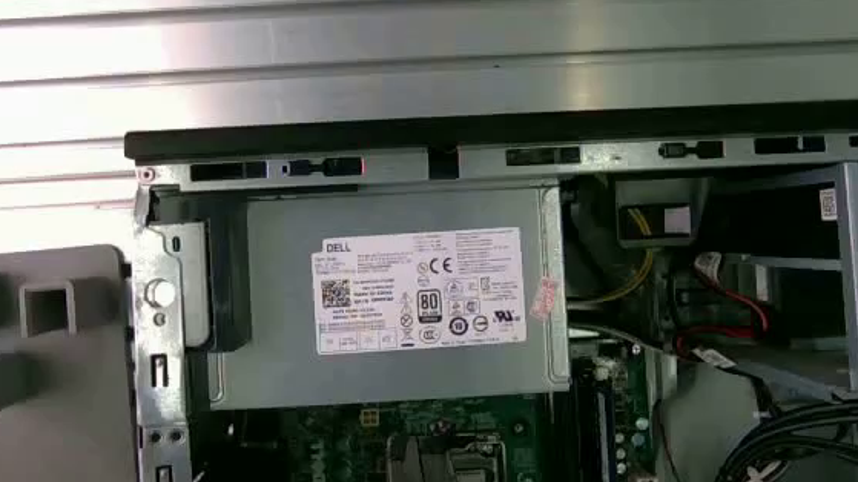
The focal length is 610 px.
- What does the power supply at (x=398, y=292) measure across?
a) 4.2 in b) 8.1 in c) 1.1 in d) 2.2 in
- a
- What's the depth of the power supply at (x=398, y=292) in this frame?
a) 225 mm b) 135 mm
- a
